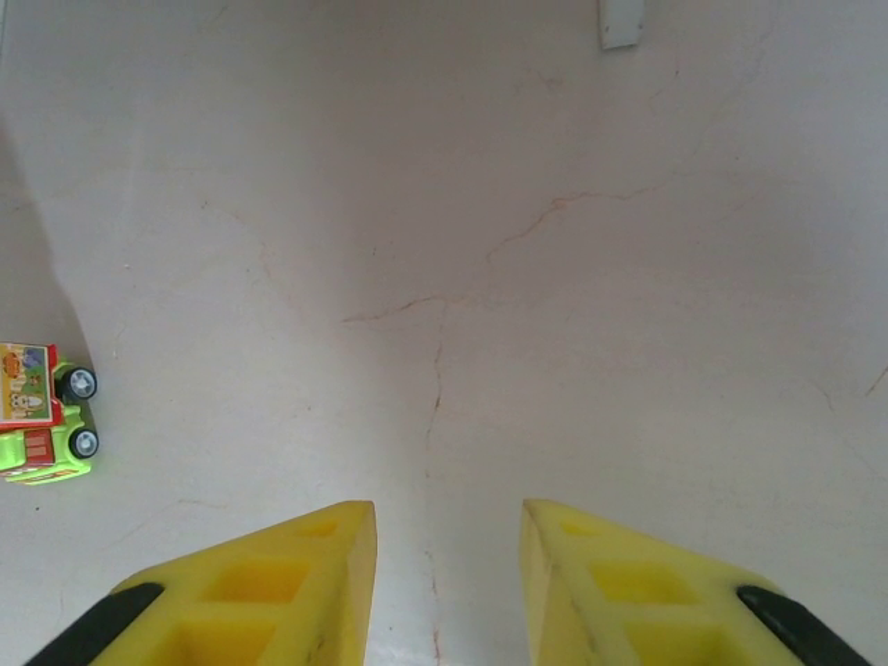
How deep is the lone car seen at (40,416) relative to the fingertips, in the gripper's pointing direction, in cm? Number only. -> 8.7
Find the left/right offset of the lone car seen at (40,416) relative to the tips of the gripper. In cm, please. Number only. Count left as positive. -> 14.4
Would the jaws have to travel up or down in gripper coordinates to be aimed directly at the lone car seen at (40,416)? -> down
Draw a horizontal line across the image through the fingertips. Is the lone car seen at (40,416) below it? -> no
